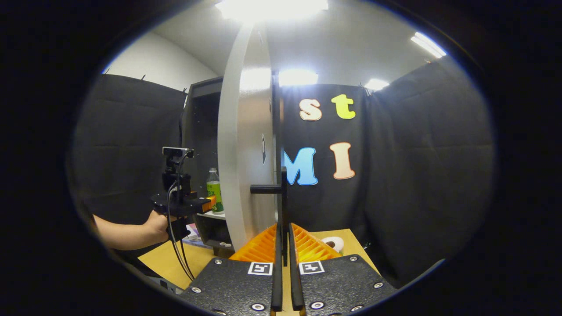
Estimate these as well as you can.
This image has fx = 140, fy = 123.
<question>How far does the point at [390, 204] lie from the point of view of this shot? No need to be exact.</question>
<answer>about 69 centimeters</answer>
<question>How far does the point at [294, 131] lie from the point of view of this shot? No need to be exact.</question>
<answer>about 102 centimeters</answer>
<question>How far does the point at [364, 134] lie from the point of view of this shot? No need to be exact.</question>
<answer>about 97 centimeters</answer>
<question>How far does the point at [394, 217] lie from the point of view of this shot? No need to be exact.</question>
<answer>about 63 centimeters</answer>
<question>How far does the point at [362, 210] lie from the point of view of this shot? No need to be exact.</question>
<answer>about 86 centimeters</answer>
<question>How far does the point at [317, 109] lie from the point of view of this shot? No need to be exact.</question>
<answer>about 106 centimeters</answer>
